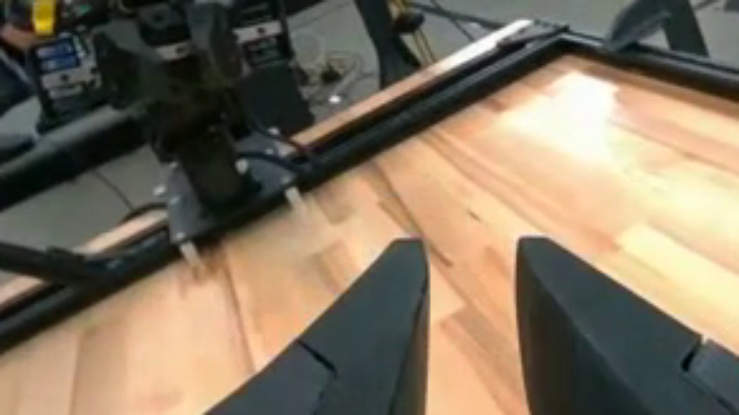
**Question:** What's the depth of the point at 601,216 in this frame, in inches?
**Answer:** 20.8 inches.

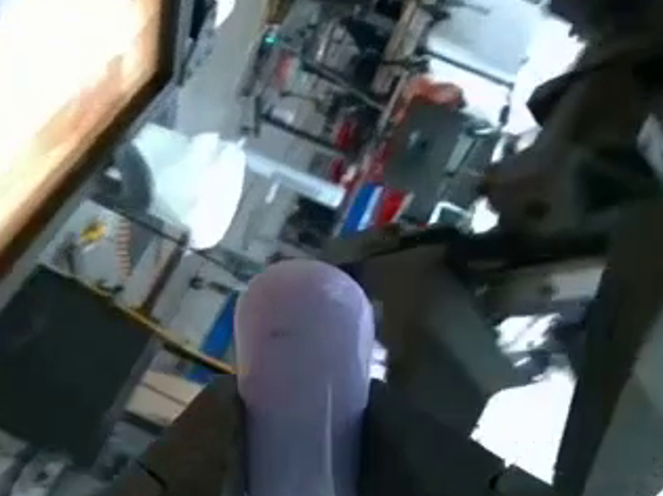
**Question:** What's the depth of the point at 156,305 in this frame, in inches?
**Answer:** 166.4 inches.

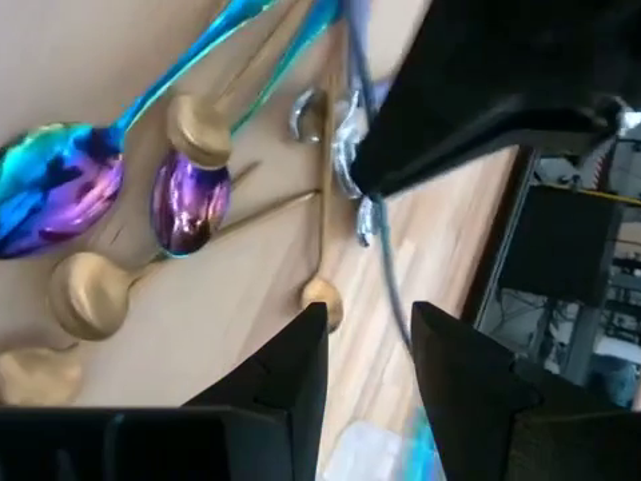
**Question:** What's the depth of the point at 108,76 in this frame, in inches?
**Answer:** 7.7 inches.

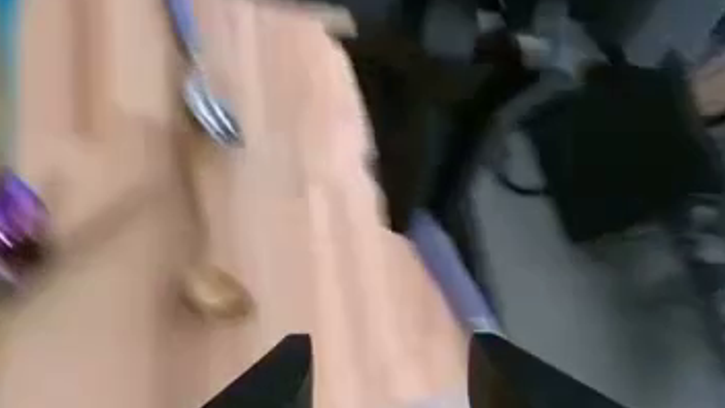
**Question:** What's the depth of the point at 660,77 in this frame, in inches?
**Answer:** 88.9 inches.

